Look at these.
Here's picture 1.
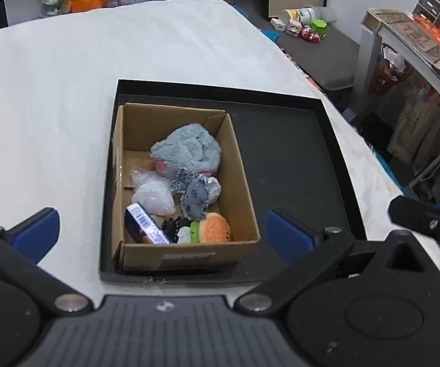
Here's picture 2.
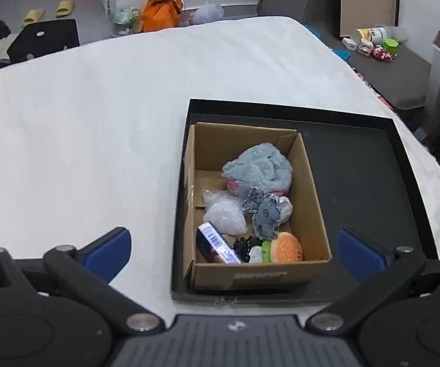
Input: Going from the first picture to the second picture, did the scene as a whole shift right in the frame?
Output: Yes.
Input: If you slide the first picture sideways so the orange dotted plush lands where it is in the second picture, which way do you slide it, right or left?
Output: Right.
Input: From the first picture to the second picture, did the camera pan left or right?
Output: Left.
